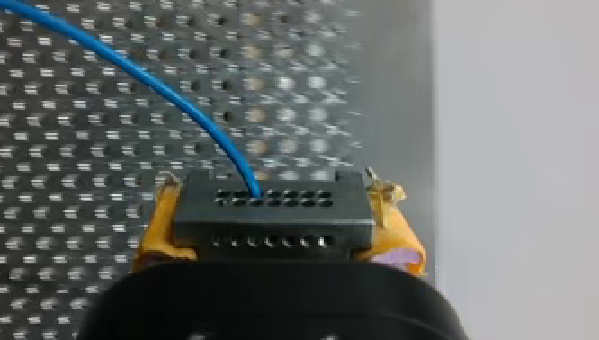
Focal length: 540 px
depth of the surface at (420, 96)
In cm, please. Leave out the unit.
34.1
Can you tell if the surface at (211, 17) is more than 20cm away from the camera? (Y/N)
Y.
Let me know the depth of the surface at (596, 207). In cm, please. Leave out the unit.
35.0
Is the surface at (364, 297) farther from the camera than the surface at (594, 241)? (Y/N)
N.
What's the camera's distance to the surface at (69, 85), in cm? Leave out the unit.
34.0
